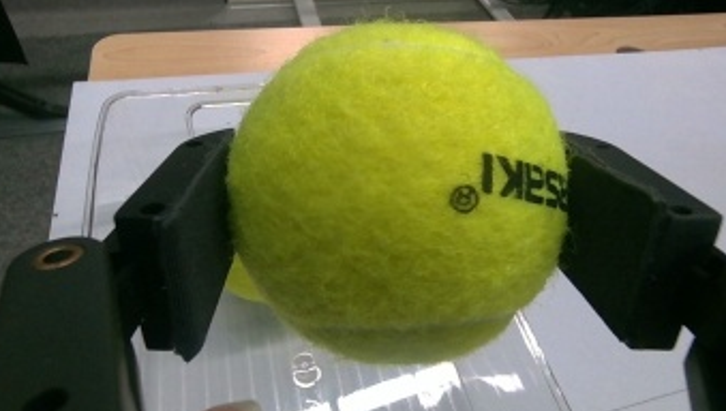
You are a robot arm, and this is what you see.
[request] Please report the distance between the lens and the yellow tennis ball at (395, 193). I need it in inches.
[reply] 3.0 in
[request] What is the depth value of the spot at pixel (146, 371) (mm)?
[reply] 216 mm
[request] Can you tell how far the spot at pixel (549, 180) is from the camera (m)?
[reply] 0.088 m
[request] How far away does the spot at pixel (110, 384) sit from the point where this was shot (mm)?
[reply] 52 mm
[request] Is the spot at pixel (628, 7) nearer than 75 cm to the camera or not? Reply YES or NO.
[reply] NO
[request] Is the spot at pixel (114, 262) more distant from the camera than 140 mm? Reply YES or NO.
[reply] NO
